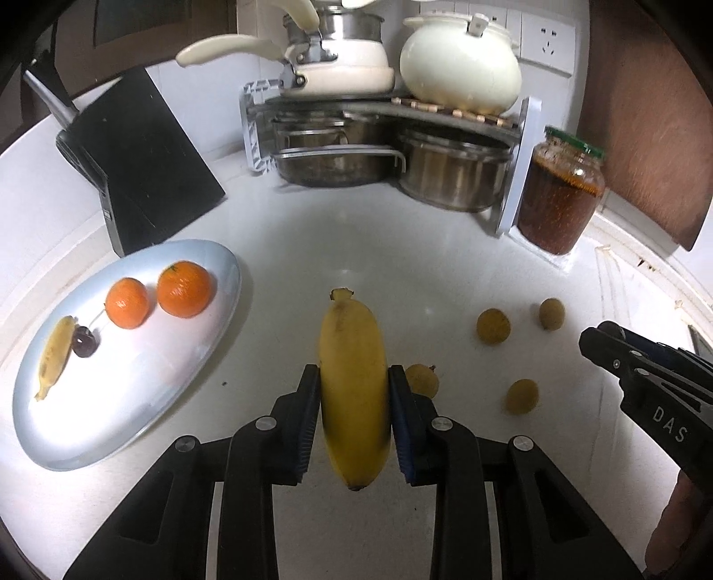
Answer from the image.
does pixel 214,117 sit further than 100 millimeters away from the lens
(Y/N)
Y
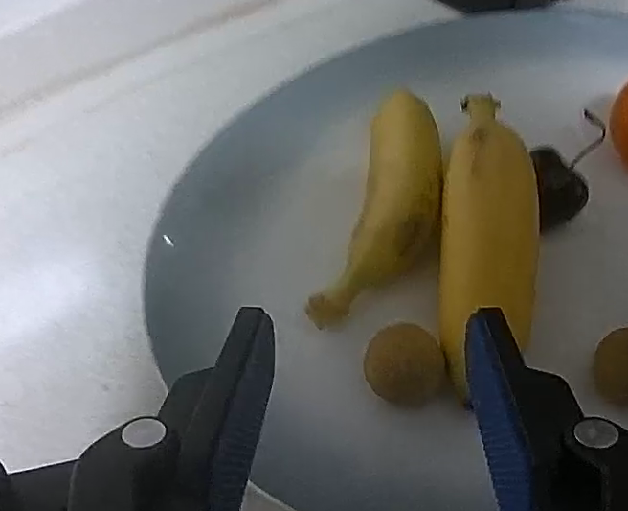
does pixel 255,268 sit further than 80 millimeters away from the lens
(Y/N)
Y
